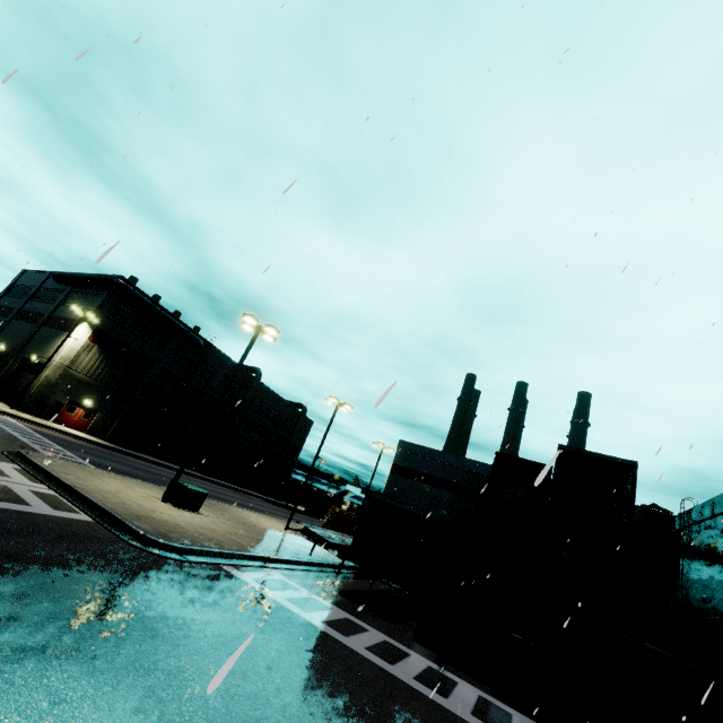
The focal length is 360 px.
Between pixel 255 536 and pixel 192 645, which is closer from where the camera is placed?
pixel 192 645

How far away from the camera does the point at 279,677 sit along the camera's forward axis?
6.46 meters

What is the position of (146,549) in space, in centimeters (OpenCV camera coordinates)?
(-599, 523, 1005)

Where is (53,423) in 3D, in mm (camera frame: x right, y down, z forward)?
(-28421, 5684, 33375)

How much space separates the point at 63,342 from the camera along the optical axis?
32344 mm

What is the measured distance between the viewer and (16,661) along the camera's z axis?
437 cm

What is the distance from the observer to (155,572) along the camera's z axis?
29.2 ft

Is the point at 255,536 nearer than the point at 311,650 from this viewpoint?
No

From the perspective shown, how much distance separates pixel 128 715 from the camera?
4.25 meters

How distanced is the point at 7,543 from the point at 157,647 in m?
4.15

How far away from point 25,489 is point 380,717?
11.9 metres

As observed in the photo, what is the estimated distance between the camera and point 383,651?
10008 millimetres

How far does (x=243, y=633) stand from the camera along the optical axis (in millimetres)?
7590

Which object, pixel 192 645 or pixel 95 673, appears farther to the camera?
pixel 192 645

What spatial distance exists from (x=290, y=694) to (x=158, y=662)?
7.32ft

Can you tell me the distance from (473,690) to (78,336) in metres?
39.7

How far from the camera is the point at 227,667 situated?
1.22 m

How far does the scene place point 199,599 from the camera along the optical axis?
8383 mm

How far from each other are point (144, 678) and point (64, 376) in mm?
37695

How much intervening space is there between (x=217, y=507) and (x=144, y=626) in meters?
17.5

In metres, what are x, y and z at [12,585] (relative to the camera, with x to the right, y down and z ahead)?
(-5.67, 3.65, 5.88)

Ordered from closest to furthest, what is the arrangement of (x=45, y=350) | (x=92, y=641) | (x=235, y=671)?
(x=92, y=641) → (x=235, y=671) → (x=45, y=350)

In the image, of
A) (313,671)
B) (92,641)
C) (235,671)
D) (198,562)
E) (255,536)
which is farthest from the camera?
(255,536)
